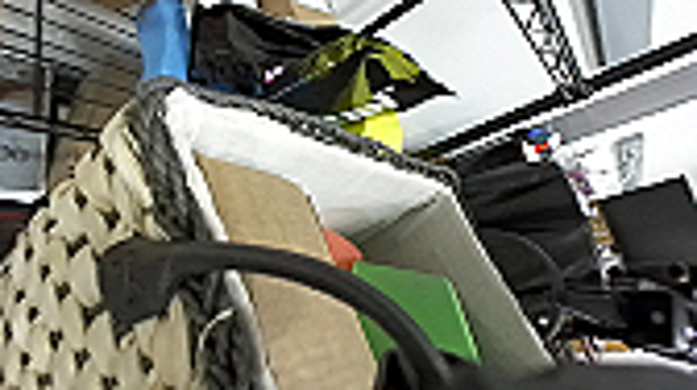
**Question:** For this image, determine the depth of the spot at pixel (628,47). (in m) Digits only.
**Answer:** 1.029

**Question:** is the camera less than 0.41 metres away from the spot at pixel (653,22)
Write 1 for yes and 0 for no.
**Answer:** 0

